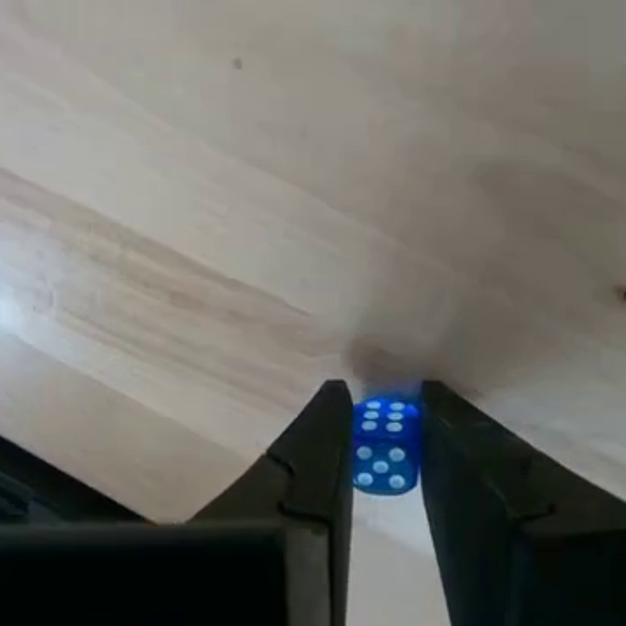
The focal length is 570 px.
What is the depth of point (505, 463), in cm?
7.2
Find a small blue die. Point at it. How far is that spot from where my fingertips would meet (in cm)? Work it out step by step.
Where the fingertips would meet: pixel (391, 406), depth ≈ 10.9 cm
Small blue die: pixel (386, 414), depth ≈ 10.0 cm
Forward = object depth − fingertip depth = 10.0 − 10.9 = -0.9 cm
Right of the fingertips ≈ -0.2 cm
Down from the fingertips ≈ 0.0 cm
Straight-line distance = √(forward² + right² + down²) = √((-0.9)² + (-0.2)² + 0.0²) = 0.9 cm
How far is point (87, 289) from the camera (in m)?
0.12
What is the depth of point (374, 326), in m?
0.10
